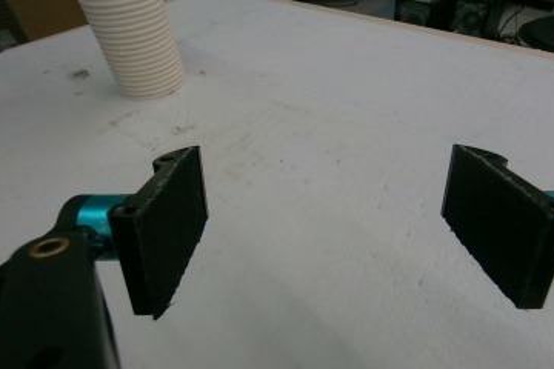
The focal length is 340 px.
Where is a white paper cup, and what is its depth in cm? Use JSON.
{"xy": [130, 22], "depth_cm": 30.4}
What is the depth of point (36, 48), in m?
0.477
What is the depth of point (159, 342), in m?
0.167
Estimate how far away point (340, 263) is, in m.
0.193
